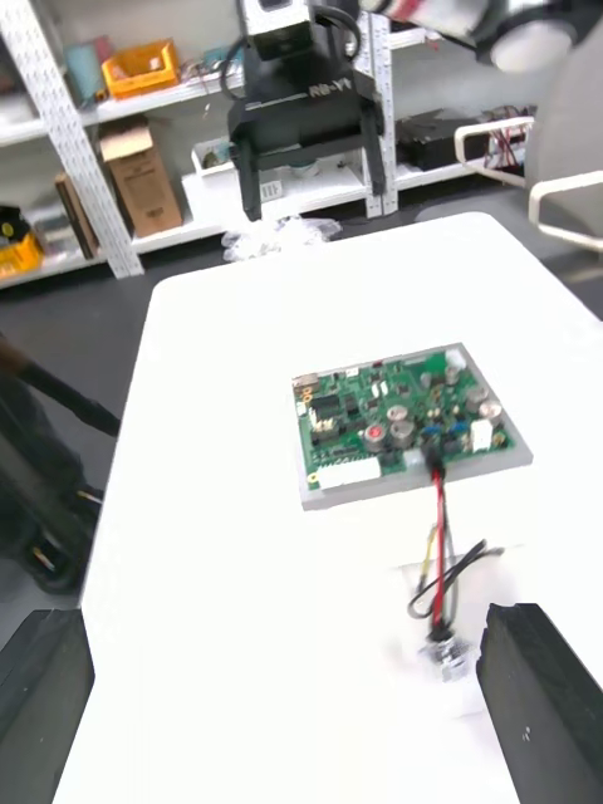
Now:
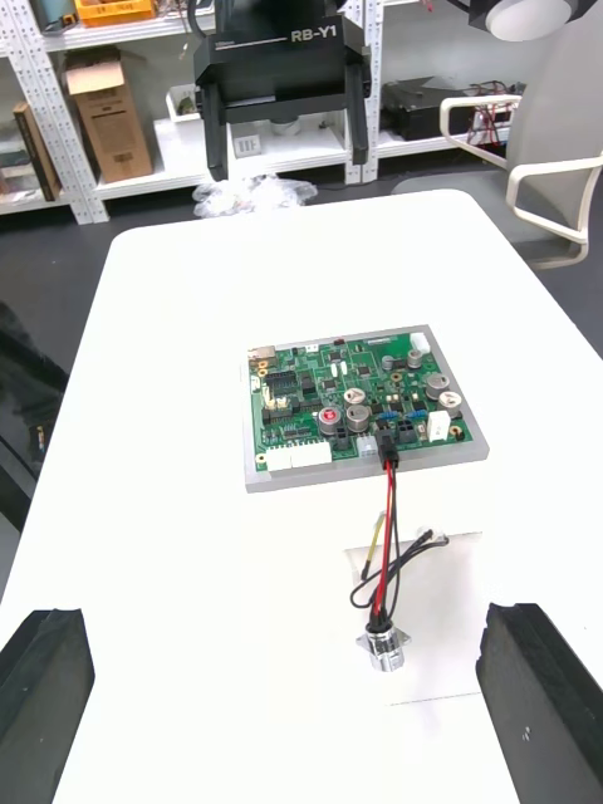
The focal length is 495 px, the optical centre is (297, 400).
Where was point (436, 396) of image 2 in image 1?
[476, 408]
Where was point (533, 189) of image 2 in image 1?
[555, 205]
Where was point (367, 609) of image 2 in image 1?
[426, 619]
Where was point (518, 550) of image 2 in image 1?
[573, 558]
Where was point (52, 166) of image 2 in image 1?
[90, 227]
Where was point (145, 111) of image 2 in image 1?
[172, 168]
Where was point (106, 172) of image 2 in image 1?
[139, 228]
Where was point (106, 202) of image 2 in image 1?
[140, 256]
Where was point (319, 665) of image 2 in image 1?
[383, 680]
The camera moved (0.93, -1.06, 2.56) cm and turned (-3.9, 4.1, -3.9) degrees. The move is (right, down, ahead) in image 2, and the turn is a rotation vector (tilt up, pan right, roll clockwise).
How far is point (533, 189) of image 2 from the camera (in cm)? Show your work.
In image 1: (555, 205)
Lens distortion: small
Corrected for the turn = (555, 205) rotated by (3.9, -4.1, 3.9) degrees = (531, 190)
Disparity in x = 531 - 533 = -2 px, too small to triangulate
Depth by eye ≈ 134.7 cm
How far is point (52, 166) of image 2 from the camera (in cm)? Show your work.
In image 1: (90, 227)
Lens distortion: small
Corrected for the turn = (90, 227) rotated by (3.9, -4.1, 3.9) degrees = (55, 166)
Disparity in x = 55 - 52 = 3 px, too small to triangulate
Depth by eye ≈ 234.1 cm
